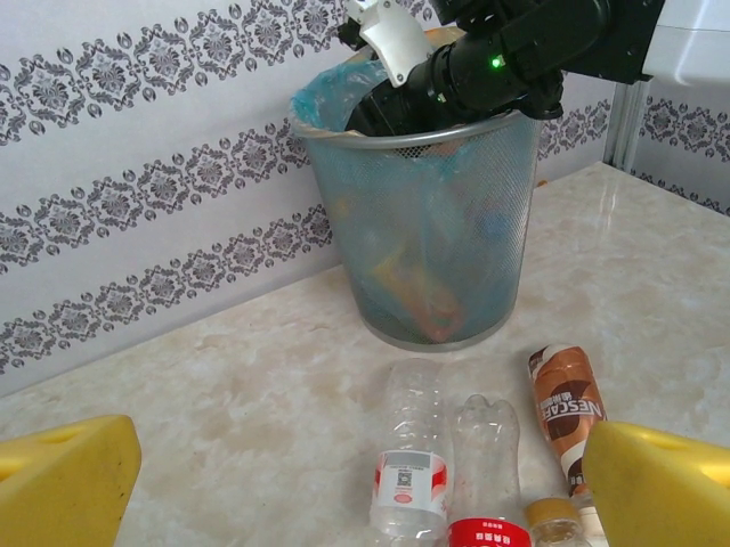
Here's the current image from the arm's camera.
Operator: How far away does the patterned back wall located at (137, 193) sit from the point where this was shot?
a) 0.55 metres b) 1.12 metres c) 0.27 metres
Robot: a) 0.55 metres
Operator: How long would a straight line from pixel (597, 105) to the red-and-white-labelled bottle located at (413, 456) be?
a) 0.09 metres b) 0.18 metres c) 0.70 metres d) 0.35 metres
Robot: c) 0.70 metres
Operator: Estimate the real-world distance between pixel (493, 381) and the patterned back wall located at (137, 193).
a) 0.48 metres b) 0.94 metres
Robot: a) 0.48 metres
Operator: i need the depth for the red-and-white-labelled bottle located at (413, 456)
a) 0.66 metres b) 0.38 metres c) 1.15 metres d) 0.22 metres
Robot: b) 0.38 metres
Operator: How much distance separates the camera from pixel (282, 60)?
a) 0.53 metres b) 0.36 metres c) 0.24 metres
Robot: a) 0.53 metres
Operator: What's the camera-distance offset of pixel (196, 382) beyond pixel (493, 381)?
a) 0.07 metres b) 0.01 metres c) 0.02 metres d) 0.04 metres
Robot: a) 0.07 metres
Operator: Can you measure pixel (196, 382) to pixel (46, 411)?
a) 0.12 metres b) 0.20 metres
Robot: b) 0.20 metres
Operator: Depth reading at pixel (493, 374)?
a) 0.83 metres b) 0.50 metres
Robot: b) 0.50 metres
